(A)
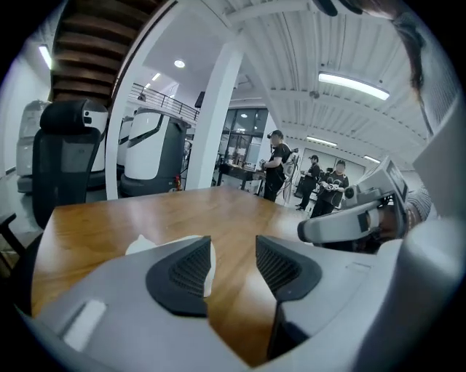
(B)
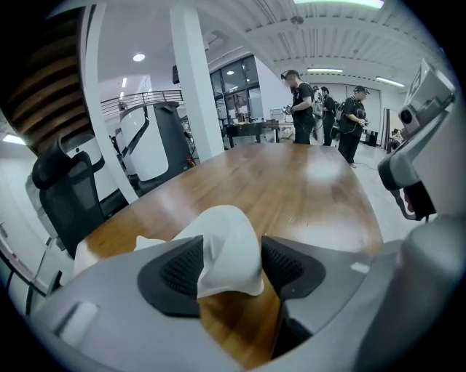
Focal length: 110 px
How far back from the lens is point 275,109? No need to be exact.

3.9 m

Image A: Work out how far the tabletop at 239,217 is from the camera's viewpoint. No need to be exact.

0.4 m

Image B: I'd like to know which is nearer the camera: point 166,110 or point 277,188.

point 277,188

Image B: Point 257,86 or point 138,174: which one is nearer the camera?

point 138,174

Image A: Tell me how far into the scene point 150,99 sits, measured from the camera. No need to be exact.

4.1 m

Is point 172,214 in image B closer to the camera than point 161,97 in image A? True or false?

true

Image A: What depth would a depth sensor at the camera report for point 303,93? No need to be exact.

1.8 m

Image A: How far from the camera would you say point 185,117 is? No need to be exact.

6.0 m

